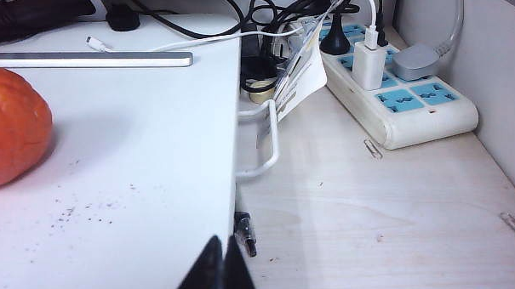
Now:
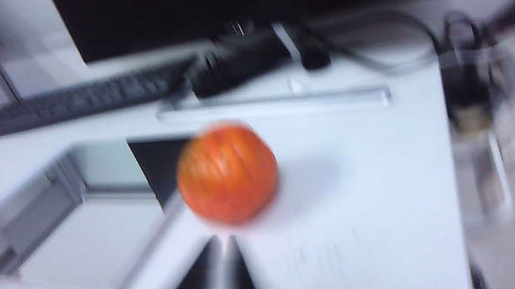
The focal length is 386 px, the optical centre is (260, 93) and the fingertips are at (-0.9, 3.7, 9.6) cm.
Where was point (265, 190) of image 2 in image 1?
[34, 149]
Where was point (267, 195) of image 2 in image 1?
[37, 155]
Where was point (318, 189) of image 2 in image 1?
[100, 147]
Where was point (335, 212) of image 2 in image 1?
[114, 169]
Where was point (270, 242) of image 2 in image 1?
[34, 204]
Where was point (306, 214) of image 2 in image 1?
[81, 172]
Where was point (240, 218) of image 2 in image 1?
[0, 181]
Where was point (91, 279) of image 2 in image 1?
out of view
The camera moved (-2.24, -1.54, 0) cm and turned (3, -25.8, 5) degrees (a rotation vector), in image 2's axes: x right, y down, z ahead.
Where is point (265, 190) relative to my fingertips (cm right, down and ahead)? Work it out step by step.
In image 1: (34, 149)
Lens distortion: small
Without the rotation = (34, 149) rotated by (-3, 25.8, -5) degrees = (234, 171)
Disparity in x = 234 − 265 = -31 px
Pixels from centre = 234 − 260 = -26 px
Depth = (focal length × move right − pixels from centre × move ahead) / disparity = (386 × (-2.24) − (-26) × 0) / (-31) = (-864.64 − 0) / (-31) = -864.64 / (-31) = 27.9 cm
Right of the camera = (x − centre x) × depth / focal length = (265 − 260) × 27.9 / 386 = 0.4 cm
Down from the camera = (y − centre y) × depth / focal length = (190 − 93) × 27.9 / 386 = 7.0 cm
From the fingertips = (right, down, depth) − fingertips = (0.4, 7.0, 27.9) − (-0.9, 3.7, 9.6) = (1.3, 3.3, 18.3) cm
Would closing now pinch that exact spot? no
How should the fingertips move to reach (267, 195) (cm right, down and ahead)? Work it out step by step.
In image 1: (37, 155)
Lens distortion: small
Without the rotation = (37, 155) rotated by (-3, 25.8, -5) degrees = (236, 177)
Disparity in x = 236 − 267 = -31 px
Pixels from centre = 236 − 260 = -24 px
Depth = (focal length × move right − pixels from centre × move ahead) / disparity = (386 × (-2.24) − (-24) × 0) / (-31) = (-864.64 − 0) / (-31) = -864.64 / (-31) = 27.9 cm
Right of the camera = (x − centre x) × depth / focal length = (267 − 260) × 27.9 / 386 = 0.5 cm
Down from the camera = (y − centre y) × depth / focal length = (195 − 93) × 27.9 / 386 = 7.4 cm
From the fingertips = (right, down, depth) − fingertips = (0.5, 7.4, 27.9) − (-0.9, 3.7, 9.6) = (1.4, 3.7, 18.3) cm
Would closing now pinch that exact spot? no
